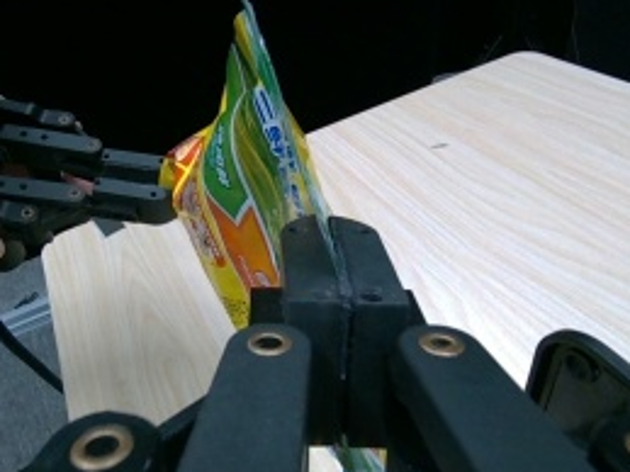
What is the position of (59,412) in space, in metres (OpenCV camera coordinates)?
(-0.530, 0.366, 1.066)

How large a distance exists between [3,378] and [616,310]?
48.43 inches

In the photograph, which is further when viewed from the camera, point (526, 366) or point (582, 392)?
point (526, 366)

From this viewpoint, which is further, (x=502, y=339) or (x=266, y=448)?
(x=502, y=339)

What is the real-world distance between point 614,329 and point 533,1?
1313 mm

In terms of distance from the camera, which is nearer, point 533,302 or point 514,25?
point 533,302

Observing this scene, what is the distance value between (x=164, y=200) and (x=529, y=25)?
145.9 cm

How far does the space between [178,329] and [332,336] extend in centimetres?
32.2

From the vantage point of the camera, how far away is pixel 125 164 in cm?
26.6

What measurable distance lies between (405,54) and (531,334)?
1.29 meters

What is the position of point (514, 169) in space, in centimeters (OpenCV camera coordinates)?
(17.4, -5.9, 47.5)

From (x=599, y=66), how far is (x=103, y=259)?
1.55m

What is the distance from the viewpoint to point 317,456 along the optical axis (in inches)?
11.61

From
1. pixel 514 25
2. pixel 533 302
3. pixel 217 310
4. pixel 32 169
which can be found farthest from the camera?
pixel 514 25

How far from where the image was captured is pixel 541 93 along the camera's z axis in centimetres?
56.9

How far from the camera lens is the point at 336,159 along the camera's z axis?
1.721ft

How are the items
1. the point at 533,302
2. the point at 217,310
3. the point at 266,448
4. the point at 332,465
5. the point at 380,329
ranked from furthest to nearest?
the point at 217,310 > the point at 533,302 > the point at 332,465 > the point at 380,329 > the point at 266,448

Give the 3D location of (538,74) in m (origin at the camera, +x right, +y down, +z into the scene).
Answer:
(0.249, -0.181, 0.604)

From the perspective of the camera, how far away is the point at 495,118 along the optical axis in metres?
0.55

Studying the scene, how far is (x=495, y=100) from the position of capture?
570mm

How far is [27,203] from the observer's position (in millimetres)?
231

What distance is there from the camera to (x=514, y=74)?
612 mm

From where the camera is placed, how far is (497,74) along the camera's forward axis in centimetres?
61.8
